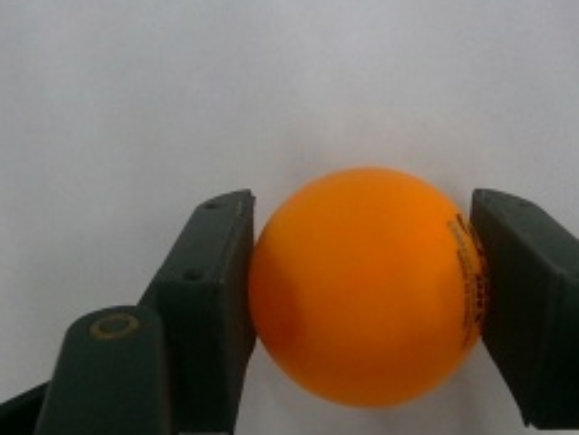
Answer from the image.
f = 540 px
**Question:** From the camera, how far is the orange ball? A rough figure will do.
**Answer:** 8 centimeters

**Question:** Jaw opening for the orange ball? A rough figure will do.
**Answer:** 4 centimeters

